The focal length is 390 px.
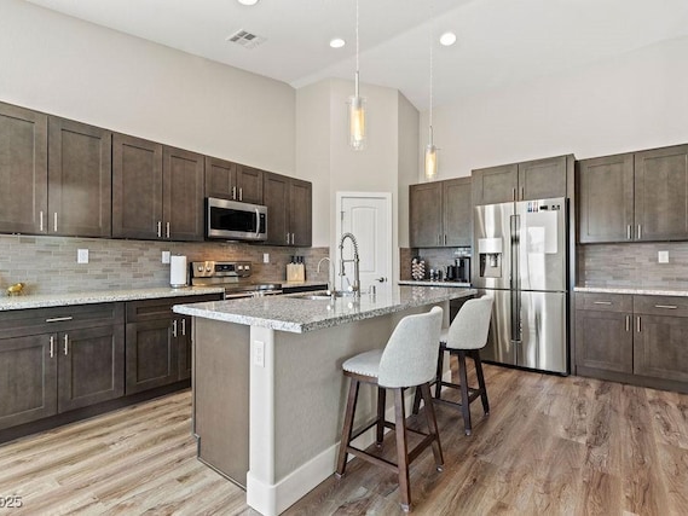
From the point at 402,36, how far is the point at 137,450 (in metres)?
4.50

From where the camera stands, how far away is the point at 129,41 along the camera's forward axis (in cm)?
385

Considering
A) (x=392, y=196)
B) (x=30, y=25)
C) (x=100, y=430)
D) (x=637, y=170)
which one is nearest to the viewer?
(x=100, y=430)

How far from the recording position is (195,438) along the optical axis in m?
2.36

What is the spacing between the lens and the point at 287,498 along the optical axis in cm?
187

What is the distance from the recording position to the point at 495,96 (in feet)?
17.5

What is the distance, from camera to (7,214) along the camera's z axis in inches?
107

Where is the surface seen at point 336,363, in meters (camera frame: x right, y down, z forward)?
(-0.04, 0.60, 2.24)

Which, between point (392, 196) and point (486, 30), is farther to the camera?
point (392, 196)

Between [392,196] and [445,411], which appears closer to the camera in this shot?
[445,411]

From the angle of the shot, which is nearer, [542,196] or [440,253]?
[542,196]

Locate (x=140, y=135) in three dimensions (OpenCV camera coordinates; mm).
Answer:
(-2041, -1228, 3896)

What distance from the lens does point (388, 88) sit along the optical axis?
5342 millimetres

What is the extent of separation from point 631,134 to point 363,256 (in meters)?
3.35

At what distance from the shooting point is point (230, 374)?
6.68ft

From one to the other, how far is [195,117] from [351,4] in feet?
6.76

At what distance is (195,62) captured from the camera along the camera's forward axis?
4.39m

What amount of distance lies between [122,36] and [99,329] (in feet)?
9.37

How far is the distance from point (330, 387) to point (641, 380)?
3378mm

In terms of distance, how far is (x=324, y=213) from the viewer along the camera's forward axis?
5.29 m

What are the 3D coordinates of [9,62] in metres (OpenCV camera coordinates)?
(-2.68, -1.57, 3.09)

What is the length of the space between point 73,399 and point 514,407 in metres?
3.38

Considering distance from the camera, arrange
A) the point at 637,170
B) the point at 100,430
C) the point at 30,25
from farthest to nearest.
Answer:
the point at 637,170
the point at 30,25
the point at 100,430
